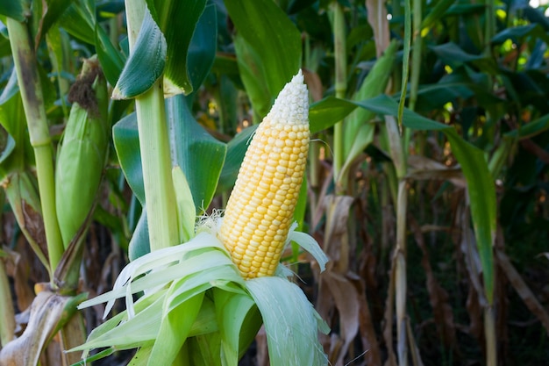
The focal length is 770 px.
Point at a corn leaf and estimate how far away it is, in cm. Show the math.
Location: (471, 175)
Edges: (385, 96), (492, 299)
Apparent size = √((492 − 385)² + (299 − 96)²) = 229 px
Actual size ≈ 32.2 cm
Distance from the camera = focal length × actual size / apparent size = 770 × 32.2 / 229 = 108.3 cm
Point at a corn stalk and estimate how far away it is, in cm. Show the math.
Location: (36, 133)
Edges: (15, 20), (52, 281)
Apparent size = √((52 − 15)² + (281 − 20)²) = 264 px
Actual size ≈ 28.8 cm
Distance from the camera = focal length × actual size / apparent size = 770 × 28.8 / 264 = 84.0 cm
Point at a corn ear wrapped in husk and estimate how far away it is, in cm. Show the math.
Location: (81, 151)
Edges: (66, 246), (96, 60)
Apparent size = √((96 − 66)² + (246 − 60)²) = 188 px
Actual size ≈ 21.0 cm
Distance from the camera = focal length × actual size / apparent size = 770 × 21.0 / 188 = 86.0 cm
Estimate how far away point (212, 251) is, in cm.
67.2
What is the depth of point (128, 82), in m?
0.653
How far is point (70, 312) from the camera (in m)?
0.866
